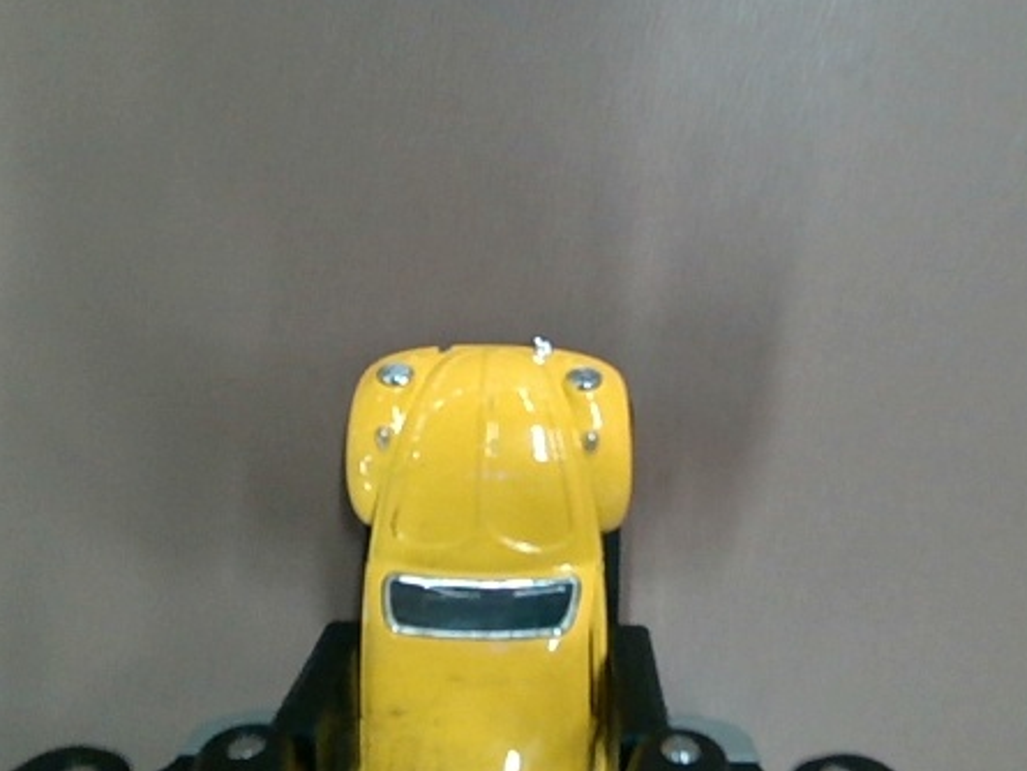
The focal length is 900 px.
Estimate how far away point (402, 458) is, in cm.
13.7
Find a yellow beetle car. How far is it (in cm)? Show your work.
Position in the image: (485, 451)
Endpoints: (363, 619), (608, 619)
Apparent span = 608 − 363 = 245 px
Real span ≈ 3.7 cm
Depth = focal length × real span / apparent span = 900 × 3.7 / 245 = 13.6 cm
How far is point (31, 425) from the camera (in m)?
0.157
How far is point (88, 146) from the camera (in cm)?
15.3
